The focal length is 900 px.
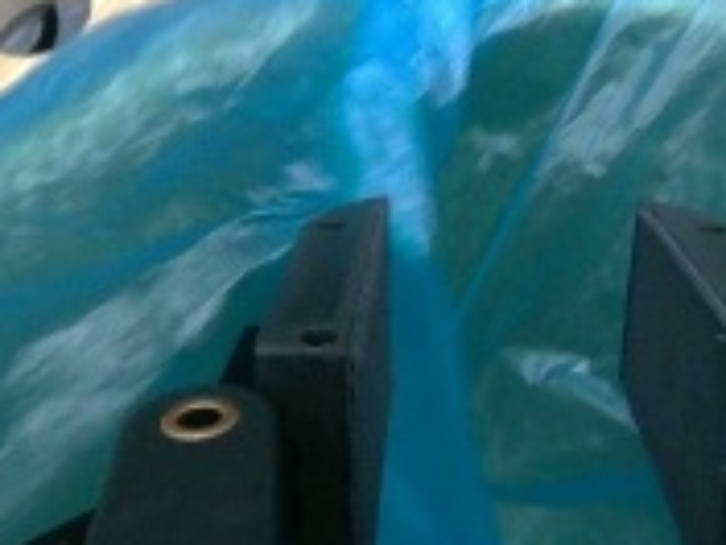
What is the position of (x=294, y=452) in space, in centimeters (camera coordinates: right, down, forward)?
(-0.6, 1.5, 7.7)

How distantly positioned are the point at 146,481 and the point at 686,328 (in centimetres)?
5.1

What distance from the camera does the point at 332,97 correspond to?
0.13m

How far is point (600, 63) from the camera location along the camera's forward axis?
5.36 inches

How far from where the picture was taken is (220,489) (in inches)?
2.51

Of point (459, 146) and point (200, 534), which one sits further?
point (459, 146)

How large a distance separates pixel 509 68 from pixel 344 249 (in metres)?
0.06

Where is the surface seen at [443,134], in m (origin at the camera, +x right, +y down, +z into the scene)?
(0.013, -0.022, 0.139)

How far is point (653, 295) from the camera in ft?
0.31

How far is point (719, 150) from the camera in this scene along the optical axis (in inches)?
5.22

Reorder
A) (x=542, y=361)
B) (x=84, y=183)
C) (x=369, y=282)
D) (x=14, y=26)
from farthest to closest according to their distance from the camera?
(x=14, y=26) → (x=542, y=361) → (x=84, y=183) → (x=369, y=282)

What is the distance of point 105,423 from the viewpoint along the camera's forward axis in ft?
0.34

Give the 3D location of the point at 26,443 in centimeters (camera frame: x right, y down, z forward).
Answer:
(-3.7, 1.9, 10.2)

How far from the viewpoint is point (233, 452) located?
0.07 metres

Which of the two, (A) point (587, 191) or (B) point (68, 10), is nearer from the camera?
(A) point (587, 191)

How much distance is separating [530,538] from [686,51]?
8.5cm

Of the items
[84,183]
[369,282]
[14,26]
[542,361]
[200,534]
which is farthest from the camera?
[14,26]

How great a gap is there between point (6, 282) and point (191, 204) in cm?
2.6

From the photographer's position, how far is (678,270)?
0.09m

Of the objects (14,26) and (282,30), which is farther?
(14,26)

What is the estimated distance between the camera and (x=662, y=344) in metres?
0.09

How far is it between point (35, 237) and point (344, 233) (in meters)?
0.05
